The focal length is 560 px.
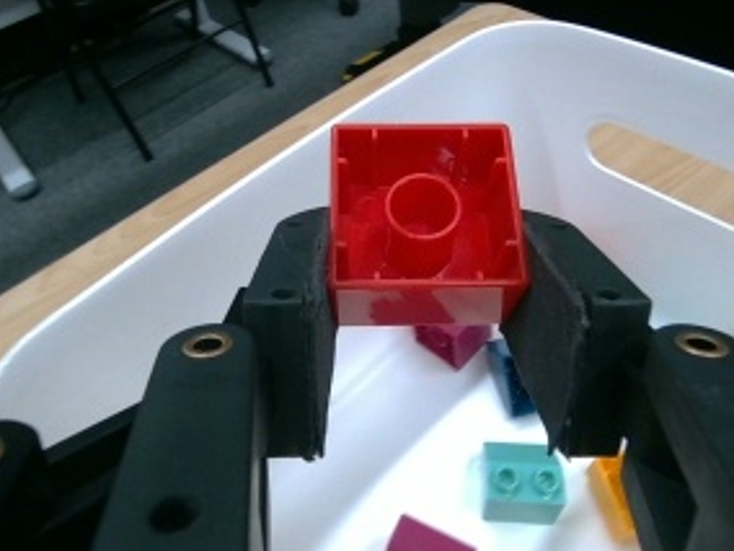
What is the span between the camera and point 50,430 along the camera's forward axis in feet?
0.55

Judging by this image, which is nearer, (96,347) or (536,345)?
(536,345)

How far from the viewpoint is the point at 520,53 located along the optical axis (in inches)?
9.53

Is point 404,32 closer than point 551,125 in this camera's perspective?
No

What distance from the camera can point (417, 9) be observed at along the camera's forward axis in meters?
1.50

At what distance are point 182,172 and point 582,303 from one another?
5.187 feet

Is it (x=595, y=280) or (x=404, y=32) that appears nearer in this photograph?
(x=595, y=280)

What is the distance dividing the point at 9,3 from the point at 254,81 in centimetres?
67.6

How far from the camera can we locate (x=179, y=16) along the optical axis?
205.4 cm

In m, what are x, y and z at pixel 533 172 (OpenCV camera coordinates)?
(0.085, -0.053, 0.283)

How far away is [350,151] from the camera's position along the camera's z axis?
0.371 feet

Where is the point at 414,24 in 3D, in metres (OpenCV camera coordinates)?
(0.133, -0.690, 1.537)

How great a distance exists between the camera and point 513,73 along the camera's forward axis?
0.25 metres

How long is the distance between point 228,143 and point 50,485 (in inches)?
63.93

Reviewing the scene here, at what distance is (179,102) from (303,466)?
1703 mm

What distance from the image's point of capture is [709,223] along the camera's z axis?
23.3 cm

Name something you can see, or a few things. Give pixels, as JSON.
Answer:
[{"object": "red brick", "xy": [427, 223]}]

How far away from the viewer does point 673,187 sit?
36.6 centimetres
